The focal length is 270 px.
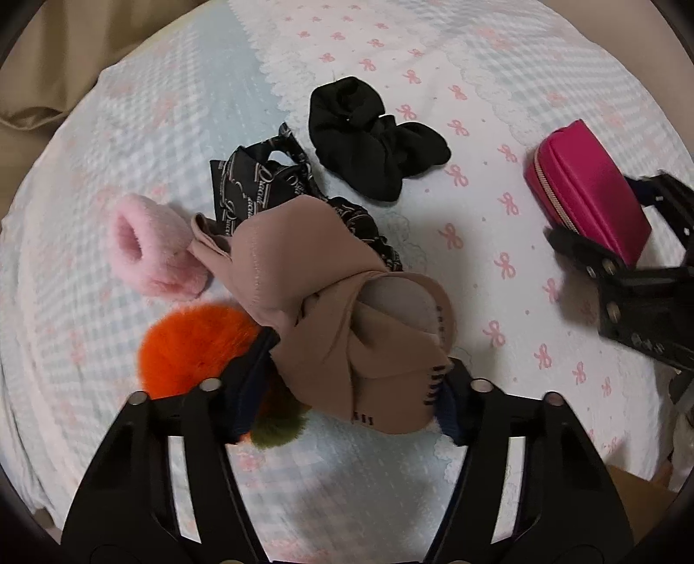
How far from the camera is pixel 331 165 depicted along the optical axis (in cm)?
13.5

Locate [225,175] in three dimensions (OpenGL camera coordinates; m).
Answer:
(-0.059, 0.044, -0.116)

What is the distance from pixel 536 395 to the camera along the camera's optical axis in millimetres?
114

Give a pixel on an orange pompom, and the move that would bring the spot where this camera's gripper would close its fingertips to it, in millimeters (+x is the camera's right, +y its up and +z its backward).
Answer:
(190,342), offset (-62, 4, 39)

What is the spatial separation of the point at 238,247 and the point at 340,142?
0.076m

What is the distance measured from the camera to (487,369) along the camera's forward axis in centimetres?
12.2

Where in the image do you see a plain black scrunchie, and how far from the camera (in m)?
(369, 139), 0.123 m

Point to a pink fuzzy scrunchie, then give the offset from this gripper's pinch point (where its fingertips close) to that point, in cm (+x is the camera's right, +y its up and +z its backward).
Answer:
(147,251), offset (-9.9, 4.2, 2.4)

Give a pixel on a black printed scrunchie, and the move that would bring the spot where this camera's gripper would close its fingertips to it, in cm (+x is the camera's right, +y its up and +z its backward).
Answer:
(256, 182), offset (-4.0, 7.2, 2.0)

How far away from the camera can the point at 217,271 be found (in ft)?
0.369

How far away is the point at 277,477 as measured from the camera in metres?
0.117

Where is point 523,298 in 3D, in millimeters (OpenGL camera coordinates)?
(100, -18, -127)

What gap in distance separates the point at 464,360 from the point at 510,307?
0.128 feet

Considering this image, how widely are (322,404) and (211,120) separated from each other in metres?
0.214

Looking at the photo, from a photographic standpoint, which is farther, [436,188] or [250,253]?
[436,188]

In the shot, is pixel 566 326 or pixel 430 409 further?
pixel 566 326

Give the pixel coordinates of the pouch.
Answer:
[585,186]

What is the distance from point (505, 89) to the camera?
0.504 ft

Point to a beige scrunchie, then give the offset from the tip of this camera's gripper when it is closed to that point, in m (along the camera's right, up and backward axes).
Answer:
[338, 313], offset (-0.002, 0.020, 0.046)

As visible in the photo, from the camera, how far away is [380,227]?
0.143m

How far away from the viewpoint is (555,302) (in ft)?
0.404

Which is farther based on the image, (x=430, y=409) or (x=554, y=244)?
(x=554, y=244)

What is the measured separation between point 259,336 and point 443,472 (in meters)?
0.126
